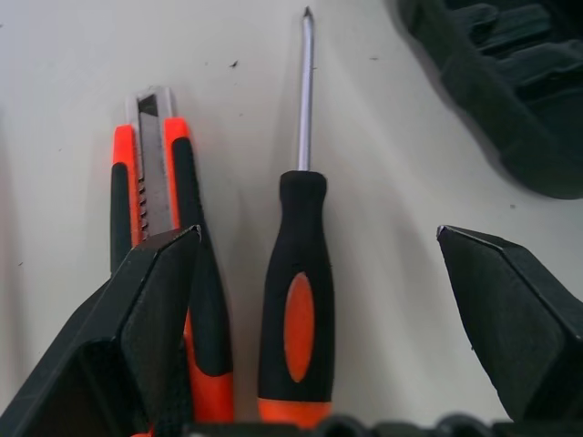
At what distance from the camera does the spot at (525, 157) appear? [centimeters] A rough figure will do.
~13 cm.
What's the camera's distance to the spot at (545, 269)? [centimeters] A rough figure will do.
~7 cm.
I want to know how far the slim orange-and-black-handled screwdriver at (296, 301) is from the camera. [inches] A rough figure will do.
~4 in.
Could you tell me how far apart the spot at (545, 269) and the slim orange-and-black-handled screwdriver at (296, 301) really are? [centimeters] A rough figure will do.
~7 cm.
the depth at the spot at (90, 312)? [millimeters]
~62 mm.
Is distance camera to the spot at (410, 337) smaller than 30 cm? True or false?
True.
